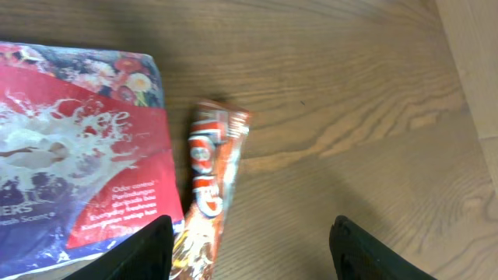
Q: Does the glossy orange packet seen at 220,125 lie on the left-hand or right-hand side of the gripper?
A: Left, as far as I can tell.
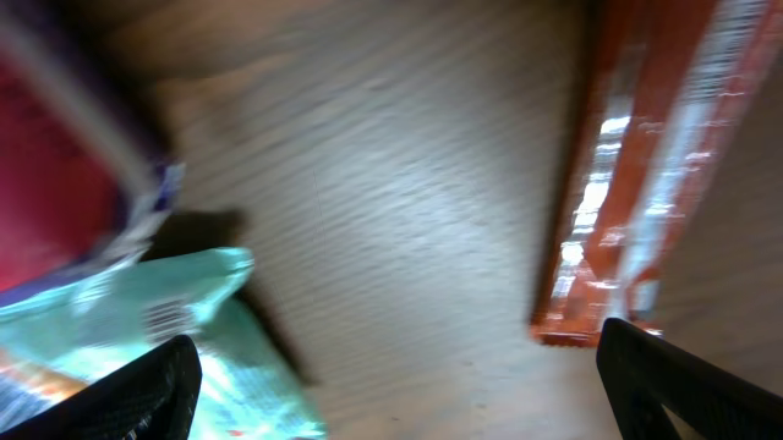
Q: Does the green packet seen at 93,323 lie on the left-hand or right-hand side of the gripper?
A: Left, as far as I can tell.
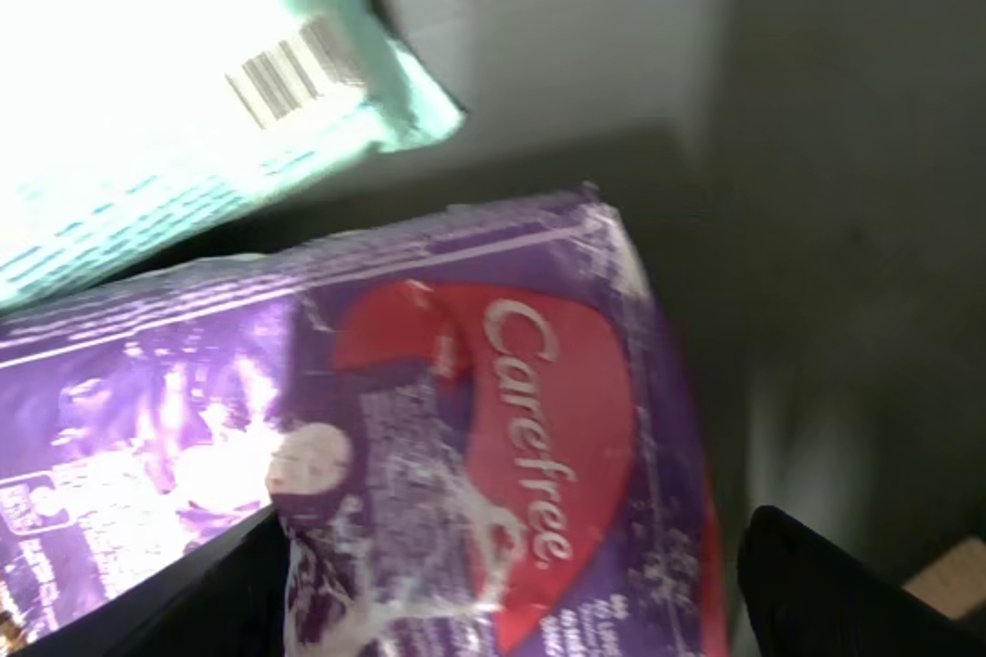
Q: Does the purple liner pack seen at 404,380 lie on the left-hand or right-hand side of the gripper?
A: Left, as far as I can tell.
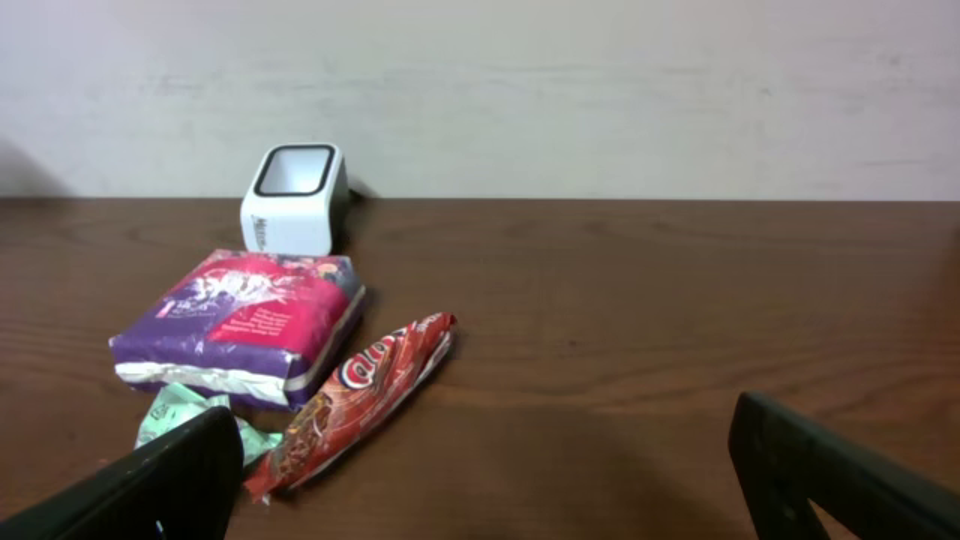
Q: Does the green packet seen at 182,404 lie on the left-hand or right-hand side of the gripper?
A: Left, as far as I can tell.
